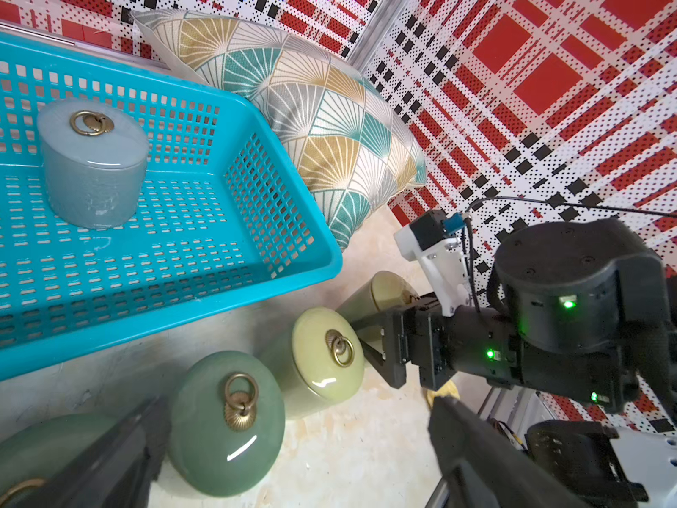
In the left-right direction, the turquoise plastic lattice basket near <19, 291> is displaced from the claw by 226 millimetres left.
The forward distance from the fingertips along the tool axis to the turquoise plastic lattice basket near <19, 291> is 130 millimetres.
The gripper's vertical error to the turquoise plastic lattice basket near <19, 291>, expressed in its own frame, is 44 millimetres down.
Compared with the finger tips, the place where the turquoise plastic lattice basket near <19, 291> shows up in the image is higher.
